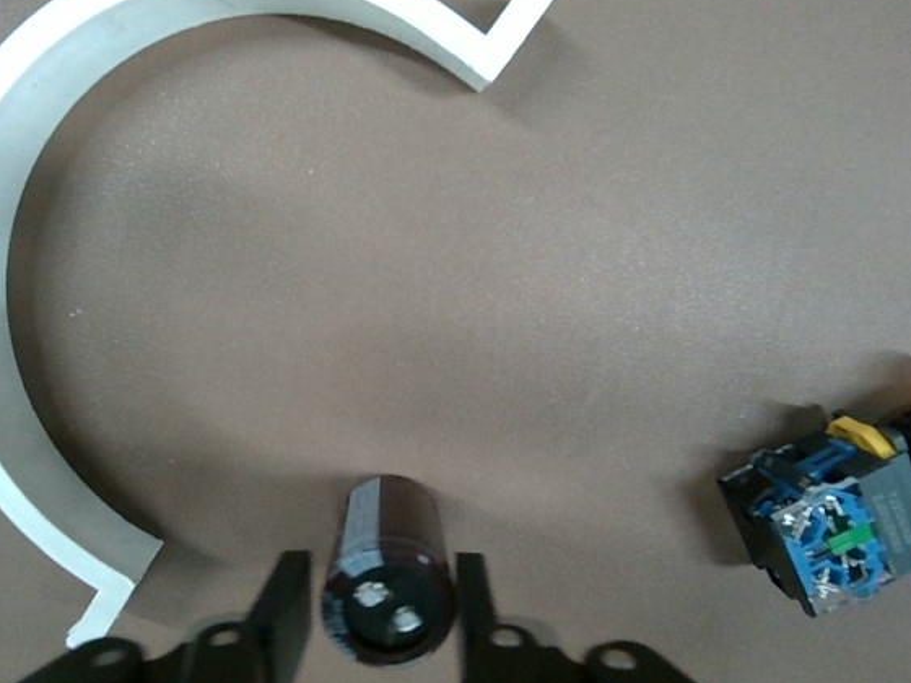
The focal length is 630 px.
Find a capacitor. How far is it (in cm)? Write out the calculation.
Position in the image: (383, 561)
Edges: (329, 570), (449, 570)
Size in the image = 449 - 329 = 120 px
Actual size ≈ 2.6 cm
Distance = focal length * actual size / size in the image = 630 * 2.6 / 120 = 13.7 cm
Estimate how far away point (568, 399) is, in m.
0.18
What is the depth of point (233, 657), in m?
0.11
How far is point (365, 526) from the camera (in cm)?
14.9
